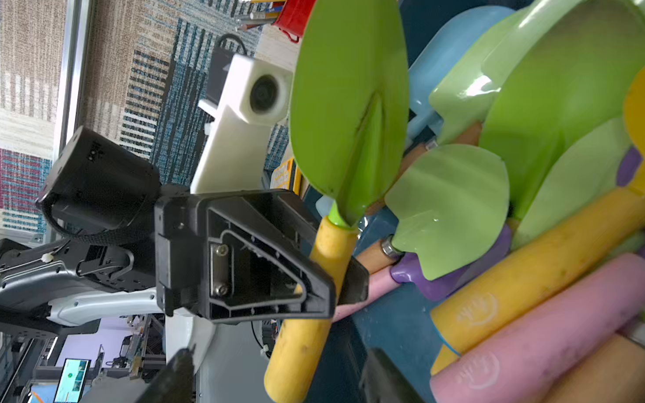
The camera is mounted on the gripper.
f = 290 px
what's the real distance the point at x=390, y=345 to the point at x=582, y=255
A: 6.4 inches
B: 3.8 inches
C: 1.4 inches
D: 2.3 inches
A
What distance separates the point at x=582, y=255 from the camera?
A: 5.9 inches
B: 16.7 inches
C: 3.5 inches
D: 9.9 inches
A
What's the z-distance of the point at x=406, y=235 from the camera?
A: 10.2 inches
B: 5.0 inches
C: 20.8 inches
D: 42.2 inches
A
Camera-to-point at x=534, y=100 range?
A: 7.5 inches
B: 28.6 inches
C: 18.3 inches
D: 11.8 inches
A
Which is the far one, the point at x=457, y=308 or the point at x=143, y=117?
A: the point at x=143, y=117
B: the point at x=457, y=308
A
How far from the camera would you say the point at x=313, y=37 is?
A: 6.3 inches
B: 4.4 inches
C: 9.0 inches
B
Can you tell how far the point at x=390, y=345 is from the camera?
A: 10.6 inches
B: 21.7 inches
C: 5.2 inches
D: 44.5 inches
A
